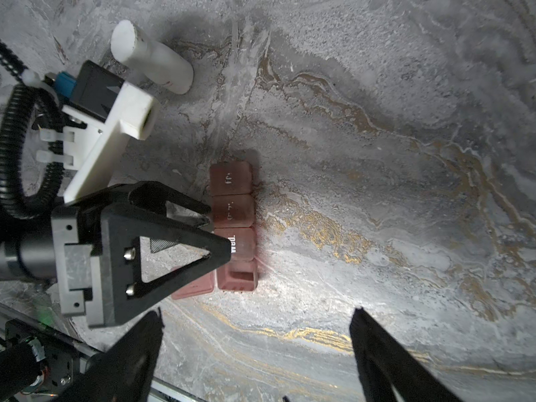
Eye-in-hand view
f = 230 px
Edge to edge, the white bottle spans 1.2 in.
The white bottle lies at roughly 7.5 in from the camera.
